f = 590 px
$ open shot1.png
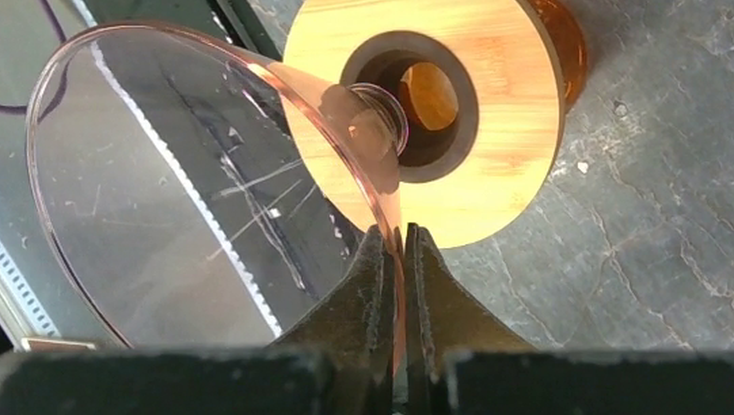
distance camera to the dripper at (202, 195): 182 millimeters
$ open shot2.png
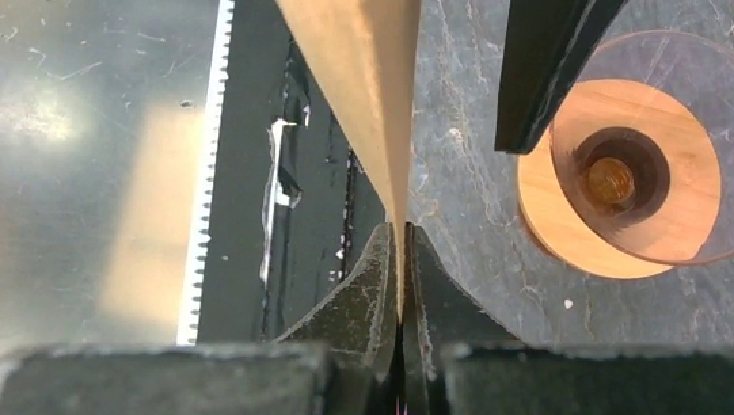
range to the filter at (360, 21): 100 millimeters
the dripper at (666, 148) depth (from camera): 335 millimeters
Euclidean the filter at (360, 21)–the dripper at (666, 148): 296 millimeters
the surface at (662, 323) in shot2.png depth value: 455 millimeters
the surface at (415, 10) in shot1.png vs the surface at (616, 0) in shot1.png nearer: the surface at (415, 10) in shot1.png
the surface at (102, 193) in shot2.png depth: 507 millimeters
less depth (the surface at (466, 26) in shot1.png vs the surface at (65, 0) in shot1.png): the surface at (466, 26) in shot1.png
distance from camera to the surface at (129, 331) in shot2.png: 490 millimeters
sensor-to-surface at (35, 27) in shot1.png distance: 546 millimeters
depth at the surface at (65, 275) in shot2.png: 500 millimeters
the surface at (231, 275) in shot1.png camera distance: 188 millimeters
